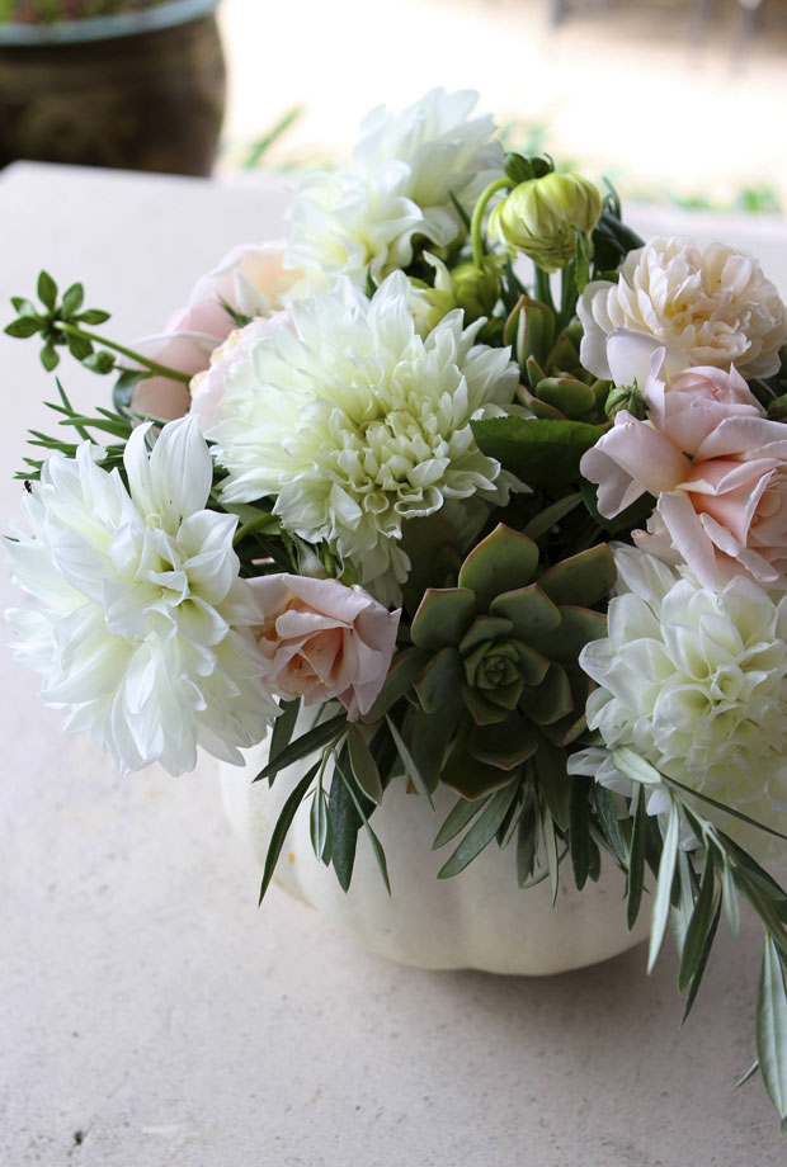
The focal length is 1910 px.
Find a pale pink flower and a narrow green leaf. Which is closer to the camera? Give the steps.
Pale pink flower: at (213, 322), depth ~ 89.5 cm
Narrow green leaf: at (664, 886), depth ~ 70.4 cm
Comparison: 70.4 < 89.5
Closer to the camera: narrow green leaf
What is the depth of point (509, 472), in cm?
77.3
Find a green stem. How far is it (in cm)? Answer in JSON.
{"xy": [125, 353], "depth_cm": 86.1}
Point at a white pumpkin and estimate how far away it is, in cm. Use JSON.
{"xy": [430, 902], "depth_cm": 83.2}
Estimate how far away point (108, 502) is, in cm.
71.7
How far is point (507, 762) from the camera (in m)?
0.76
